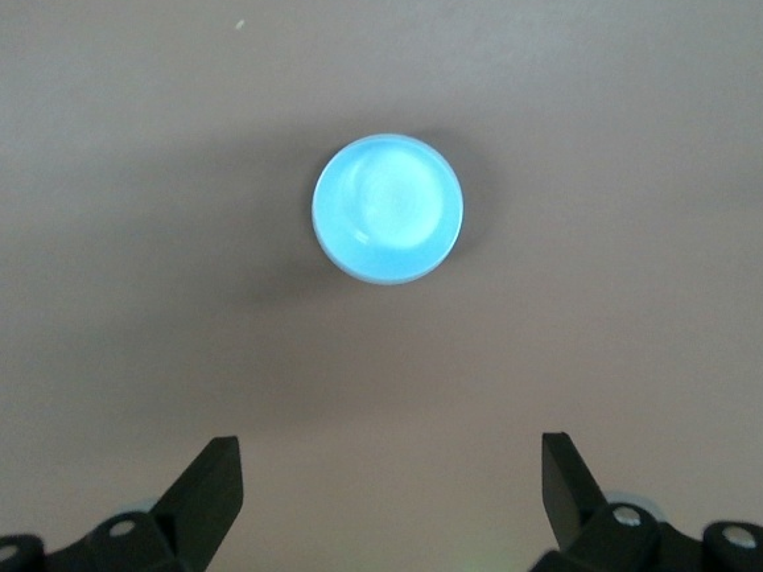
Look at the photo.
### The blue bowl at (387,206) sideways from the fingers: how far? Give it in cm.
2.0 centimeters to the left to line up with the blue bowl at (387,206).

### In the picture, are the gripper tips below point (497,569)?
No.

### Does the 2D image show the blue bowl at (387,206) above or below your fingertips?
The blue bowl at (387,206) appears above the fingertips in the 2D image.

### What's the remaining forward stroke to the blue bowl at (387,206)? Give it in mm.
298 millimeters.

